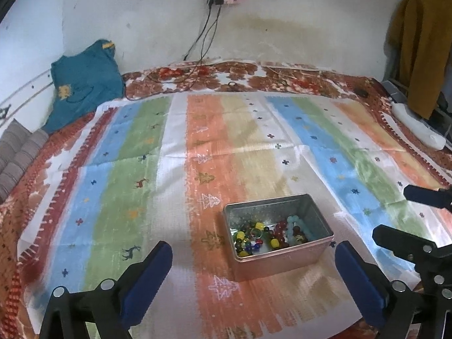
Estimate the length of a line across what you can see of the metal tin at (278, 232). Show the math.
True size ≈ 11.1 cm
Endpoints: (274, 198), (284, 271)
Apparent size = √((284 − 274)² + (271 − 198)²) = 74 px
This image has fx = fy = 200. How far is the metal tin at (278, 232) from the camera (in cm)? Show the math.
Distance from the camera = focal length × true size / apparent size = 200 × 11.1 / 74 = 30.0 cm
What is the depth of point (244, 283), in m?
0.262
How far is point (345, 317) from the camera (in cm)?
21.4
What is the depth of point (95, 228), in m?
0.279
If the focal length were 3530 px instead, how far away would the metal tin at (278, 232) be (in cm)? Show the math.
Distance from the camera = focal length × true size / apparent size = 3530 × 11.1 / 74 = 529.5 cm
